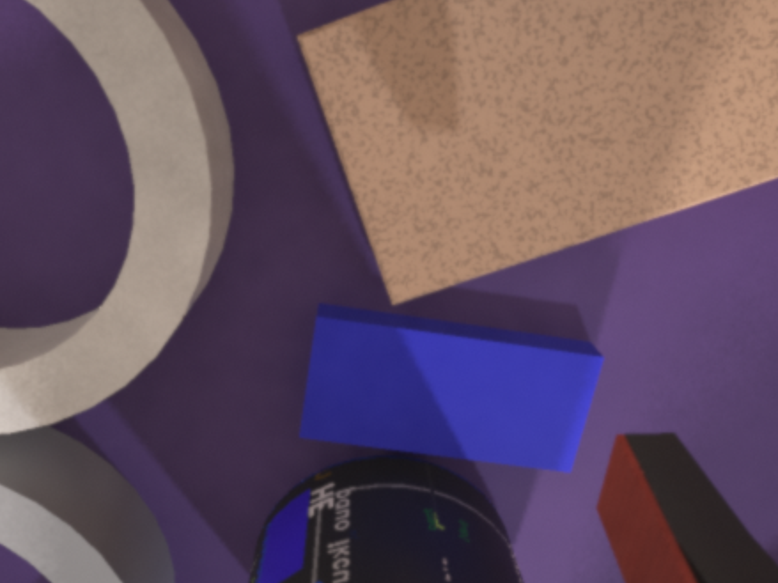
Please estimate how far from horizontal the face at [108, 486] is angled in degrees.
90 deg
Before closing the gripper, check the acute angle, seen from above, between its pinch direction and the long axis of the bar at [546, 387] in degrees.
9 deg
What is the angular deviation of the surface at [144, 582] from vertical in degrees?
0 deg
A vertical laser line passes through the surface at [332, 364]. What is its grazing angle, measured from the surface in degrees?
90 deg
